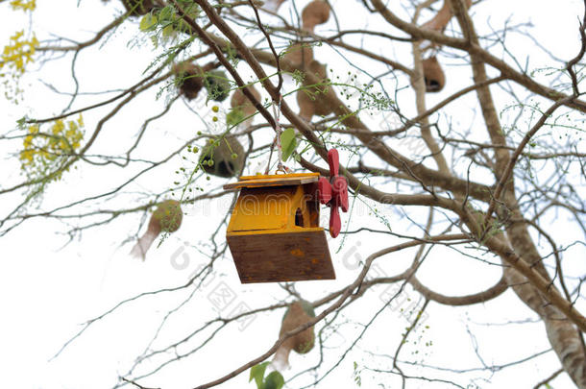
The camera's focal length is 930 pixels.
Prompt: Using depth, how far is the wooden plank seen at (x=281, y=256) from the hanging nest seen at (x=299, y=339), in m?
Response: Around 1.406 m.

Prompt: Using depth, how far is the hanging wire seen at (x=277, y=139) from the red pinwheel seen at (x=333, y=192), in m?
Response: Around 0.163 m.

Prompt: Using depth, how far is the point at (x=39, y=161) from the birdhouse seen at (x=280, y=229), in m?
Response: Around 1.582 m.

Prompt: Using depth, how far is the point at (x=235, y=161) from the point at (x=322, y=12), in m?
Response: Around 0.999 m.

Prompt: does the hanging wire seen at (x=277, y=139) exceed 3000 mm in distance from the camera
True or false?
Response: False.

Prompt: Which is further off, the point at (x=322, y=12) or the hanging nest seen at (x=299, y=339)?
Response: The point at (x=322, y=12).

